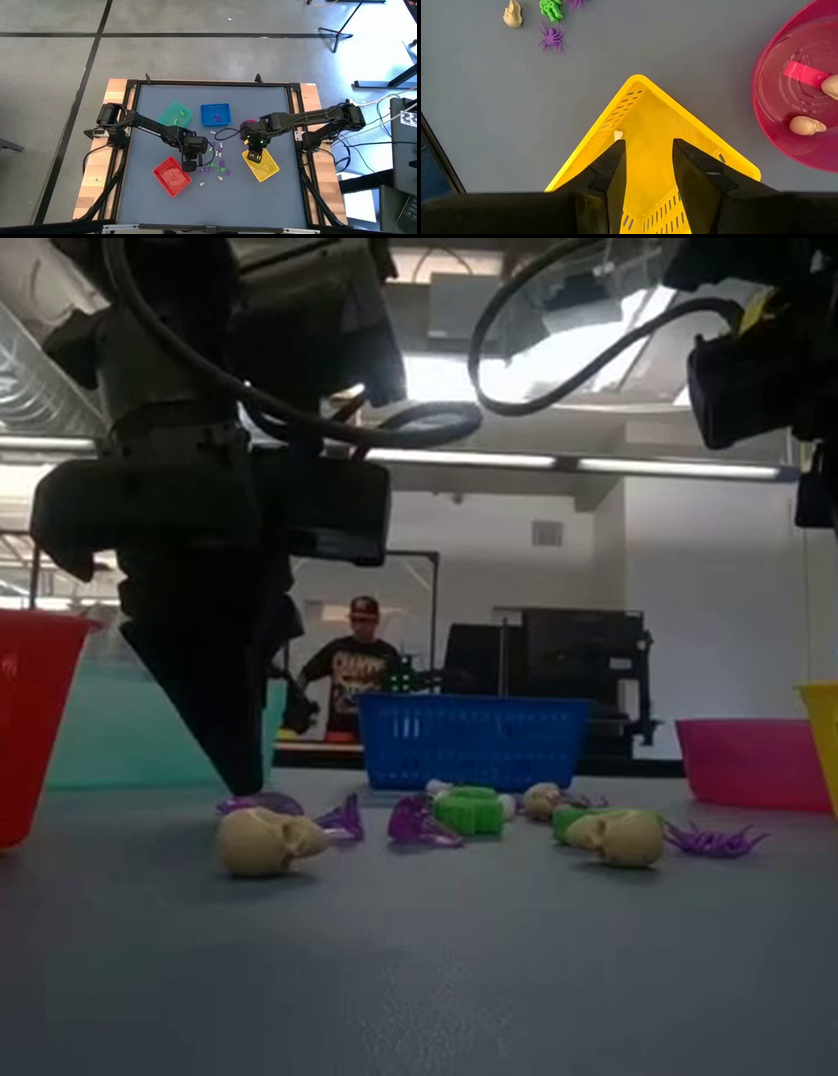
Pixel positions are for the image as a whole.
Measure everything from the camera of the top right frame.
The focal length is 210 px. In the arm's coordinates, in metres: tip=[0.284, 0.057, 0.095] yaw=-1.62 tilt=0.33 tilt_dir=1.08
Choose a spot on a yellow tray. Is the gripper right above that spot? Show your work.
Yellow tray: at (648, 136)
Going straight down, the gripper lands at: (670, 114)
Error right in the picture ≈ -0.020 m
Error up in the picture ≈ -0.023 m
Picture right, in the arm's axes = (cos(yaw), sin(yaw)) = (cos(-1.62), sin(-1.62)) = (-0.049, -0.999)
Picture up, in the arm's axes = (-sin(yaw), cos(yaw)) = (0.999, -0.049)
Move = error right × picture right + error up × picture up = -0.020 × (-0.049, -0.999) + (-0.023) × (0.999, -0.049) = (-0.022, 0.021) m
New position = tip + move = (0.284, 0.057) + (-0.022, 0.021) = (0.262, 0.078) m
Distance to move = √((-0.022)² + 0.021²) = 0.030 m
Lined up (within 0.02 m)? 0.030 ≥ 0.02, so no
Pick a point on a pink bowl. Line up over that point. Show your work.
Pink bowl: at (795, 111)
Going straight down, the gripper lands at: (670, 114)
Error right in the picture ≈ 0.102 m
Error up in the picture ≈ 0.009 m
Picture right, in the arm's axes = (cos(yaw), sin(yaw)) = (cos(-1.62), sin(-1.62)) = (-0.049, -0.999)
Picture up, in the arm's axes = (-sin(yaw), cos(yaw)) = (0.999, -0.049)
Move = error right × picture right + error up × picture up = 0.102 × (-0.049, -0.999) + 0.009 × (0.999, -0.049) = (0.004, -0.102) m
New position = tip + move = (0.284, 0.057) + (0.004, -0.102) = (0.288, -0.045) m
Distance to move = √(0.004² + (-0.102)²) = 0.102 m
Lined up to begin with (within 0.02 m)? 0.102 ≥ 0.02, so no
